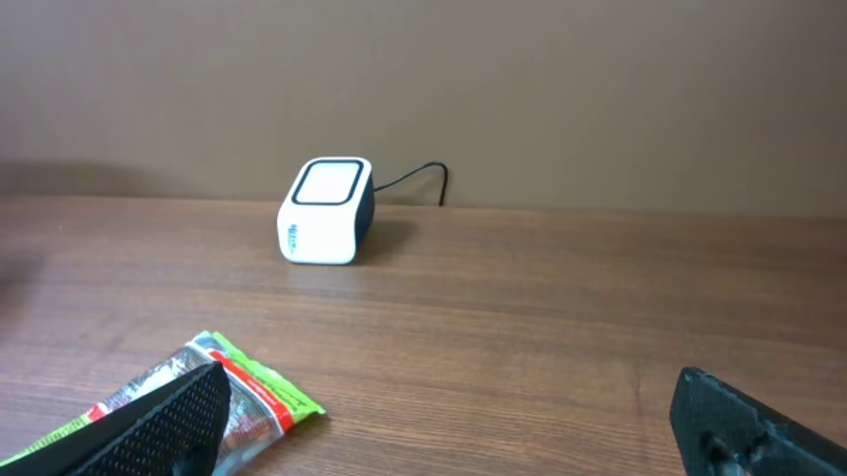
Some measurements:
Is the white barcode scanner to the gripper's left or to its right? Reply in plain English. To grasp the white barcode scanner, the jaws have to slide left.
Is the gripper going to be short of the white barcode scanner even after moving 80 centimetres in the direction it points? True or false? False
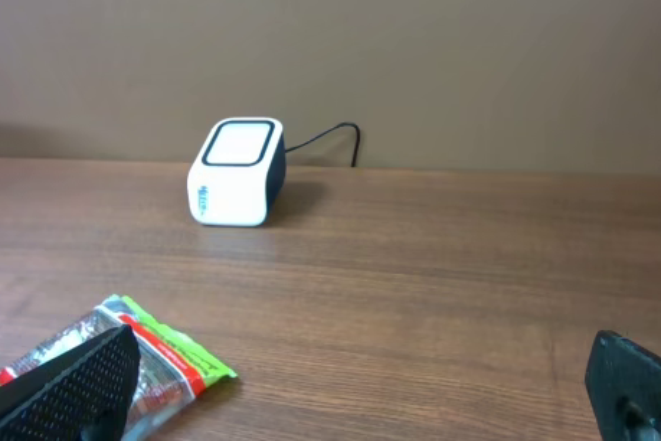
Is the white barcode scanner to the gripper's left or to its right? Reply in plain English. To grasp the white barcode scanner, the jaws have to slide left.
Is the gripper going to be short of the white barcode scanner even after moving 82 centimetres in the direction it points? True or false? False
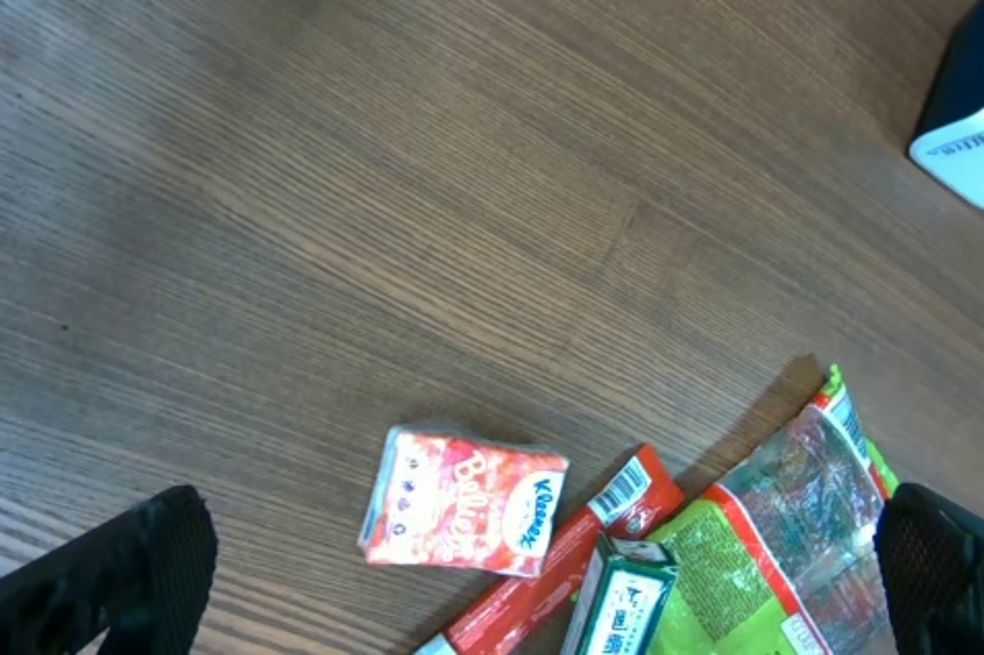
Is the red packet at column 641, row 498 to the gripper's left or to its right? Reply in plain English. To grasp the red packet at column 641, row 498, the jaws have to slide right.
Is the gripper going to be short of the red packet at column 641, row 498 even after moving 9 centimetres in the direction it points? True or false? True
